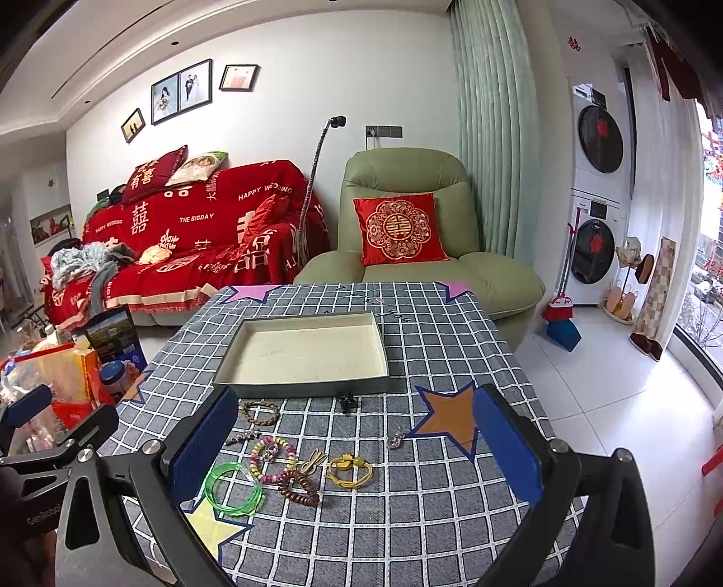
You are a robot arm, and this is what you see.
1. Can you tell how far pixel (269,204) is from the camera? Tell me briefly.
Close to 125 cm.
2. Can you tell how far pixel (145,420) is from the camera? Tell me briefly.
Close to 35 cm.
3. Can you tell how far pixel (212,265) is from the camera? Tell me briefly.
Close to 126 cm.
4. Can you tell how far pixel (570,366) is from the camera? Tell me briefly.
Close to 118 cm.
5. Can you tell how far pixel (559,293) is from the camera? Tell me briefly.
Close to 131 cm.
